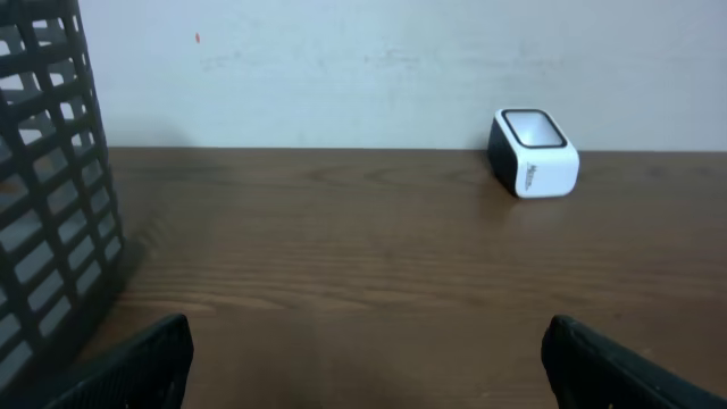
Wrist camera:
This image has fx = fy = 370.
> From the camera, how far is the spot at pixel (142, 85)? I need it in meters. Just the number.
0.528
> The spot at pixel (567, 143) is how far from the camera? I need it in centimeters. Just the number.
47.6
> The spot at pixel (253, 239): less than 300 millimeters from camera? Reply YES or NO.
NO
